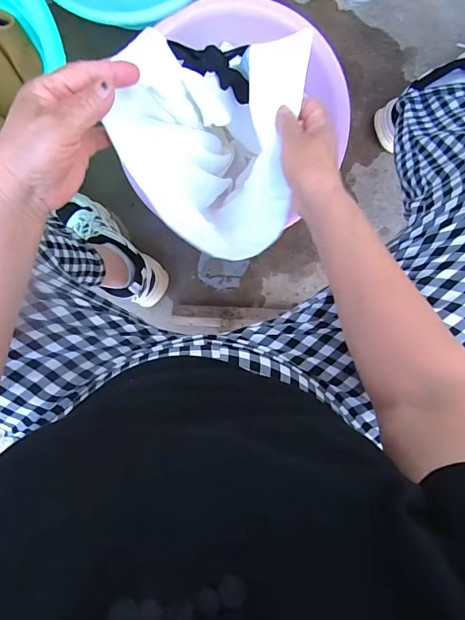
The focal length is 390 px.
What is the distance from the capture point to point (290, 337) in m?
0.380

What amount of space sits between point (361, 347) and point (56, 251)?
365 mm

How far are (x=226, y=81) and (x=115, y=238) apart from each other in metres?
0.315

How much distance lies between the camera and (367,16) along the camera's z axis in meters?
0.642

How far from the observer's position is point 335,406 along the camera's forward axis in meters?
0.359

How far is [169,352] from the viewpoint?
35.9cm

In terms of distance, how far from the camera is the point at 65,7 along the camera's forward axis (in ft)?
1.949

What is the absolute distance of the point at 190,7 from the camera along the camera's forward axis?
56.4 cm

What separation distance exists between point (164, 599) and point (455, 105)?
59.7cm

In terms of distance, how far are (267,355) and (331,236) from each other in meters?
0.121

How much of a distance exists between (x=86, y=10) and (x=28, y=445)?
26.13 inches

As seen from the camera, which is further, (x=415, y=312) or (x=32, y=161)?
(x=415, y=312)

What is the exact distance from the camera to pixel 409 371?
0.288 metres

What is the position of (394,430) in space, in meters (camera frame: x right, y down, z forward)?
(0.118, 0.088, 0.287)

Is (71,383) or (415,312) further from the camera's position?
(71,383)

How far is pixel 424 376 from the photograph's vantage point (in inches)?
10.96

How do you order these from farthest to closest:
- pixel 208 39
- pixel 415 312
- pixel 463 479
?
pixel 208 39, pixel 415 312, pixel 463 479

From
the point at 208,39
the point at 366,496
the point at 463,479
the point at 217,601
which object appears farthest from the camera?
the point at 208,39

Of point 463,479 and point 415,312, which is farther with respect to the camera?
point 415,312

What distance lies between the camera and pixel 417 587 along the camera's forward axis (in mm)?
151

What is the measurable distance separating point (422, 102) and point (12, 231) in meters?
0.548

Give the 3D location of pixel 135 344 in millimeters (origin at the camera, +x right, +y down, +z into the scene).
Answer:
(-97, 35, 393)

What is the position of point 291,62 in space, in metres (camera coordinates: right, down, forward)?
(0.057, -0.239, 0.382)
